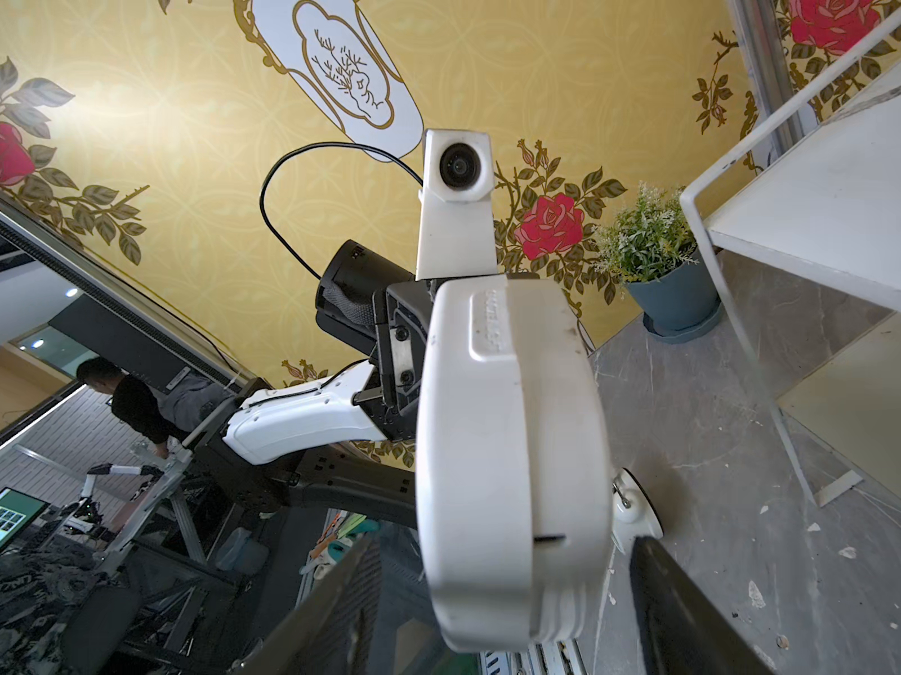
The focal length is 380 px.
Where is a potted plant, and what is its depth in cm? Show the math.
Position in the image: (649, 251)
Endpoints: (631, 207), (680, 342)
Size in the image = √((680 − 631)² + (342 − 207)²) = 144 px
Actual size ≈ 21.7 cm
Depth = focal length × actual size / size in the image = 380 × 21.7 / 144 = 57.3 cm
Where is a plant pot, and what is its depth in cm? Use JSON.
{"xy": [679, 301], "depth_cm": 57.9}
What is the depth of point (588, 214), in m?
0.708
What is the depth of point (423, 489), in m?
0.074
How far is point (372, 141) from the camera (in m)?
0.585
